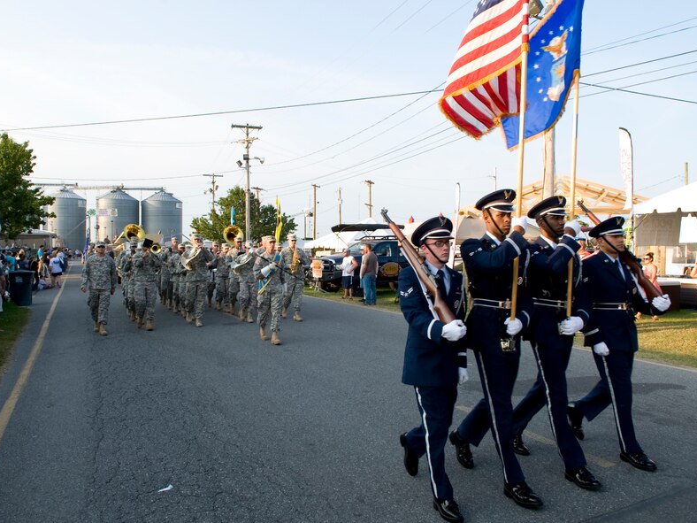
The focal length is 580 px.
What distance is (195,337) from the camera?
36.7 feet

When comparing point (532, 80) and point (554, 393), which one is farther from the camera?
point (532, 80)

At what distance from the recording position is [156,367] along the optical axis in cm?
833

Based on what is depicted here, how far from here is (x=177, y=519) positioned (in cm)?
367

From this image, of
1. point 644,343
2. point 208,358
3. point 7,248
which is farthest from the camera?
point 7,248

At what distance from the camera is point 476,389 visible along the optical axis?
682 cm

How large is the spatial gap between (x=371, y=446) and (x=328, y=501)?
107 cm

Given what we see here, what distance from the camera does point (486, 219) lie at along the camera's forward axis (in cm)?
424

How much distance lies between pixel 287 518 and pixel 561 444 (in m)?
2.00

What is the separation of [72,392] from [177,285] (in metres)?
8.56

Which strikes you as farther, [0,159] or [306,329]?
[0,159]

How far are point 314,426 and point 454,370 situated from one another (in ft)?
6.89

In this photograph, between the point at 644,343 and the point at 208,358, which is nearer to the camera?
the point at 208,358

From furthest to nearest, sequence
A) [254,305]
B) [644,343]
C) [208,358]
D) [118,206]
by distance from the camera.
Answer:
[118,206] > [254,305] > [644,343] > [208,358]

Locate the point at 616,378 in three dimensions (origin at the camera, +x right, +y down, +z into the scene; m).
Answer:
(2.08, 0.91, 4.51)

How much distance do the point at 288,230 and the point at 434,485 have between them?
51.8m

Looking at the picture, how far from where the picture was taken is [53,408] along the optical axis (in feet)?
20.8

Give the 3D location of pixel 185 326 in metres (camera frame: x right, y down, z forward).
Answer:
(-3.62, 1.45, 12.83)

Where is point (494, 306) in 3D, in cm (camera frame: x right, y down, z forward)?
(101, 31, 402)

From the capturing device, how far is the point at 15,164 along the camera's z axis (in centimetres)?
2879

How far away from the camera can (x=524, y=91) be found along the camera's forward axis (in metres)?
6.00

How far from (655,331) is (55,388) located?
11.3 m

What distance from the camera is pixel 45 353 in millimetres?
9762
